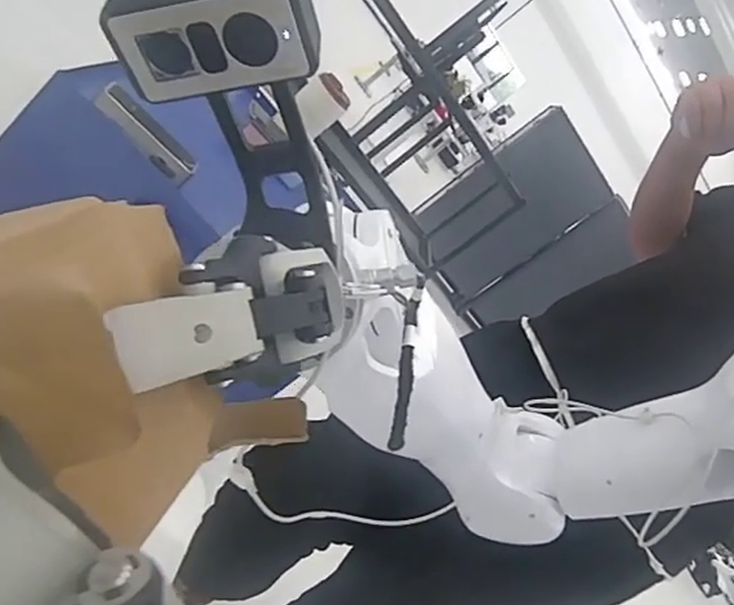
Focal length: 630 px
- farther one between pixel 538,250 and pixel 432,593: pixel 538,250
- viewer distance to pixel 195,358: 175 mm
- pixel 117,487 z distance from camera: 157 mm
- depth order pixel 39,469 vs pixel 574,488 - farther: pixel 574,488
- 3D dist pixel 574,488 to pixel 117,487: 395 mm
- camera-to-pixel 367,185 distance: 1929 mm
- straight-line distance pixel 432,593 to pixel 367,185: 1342 mm
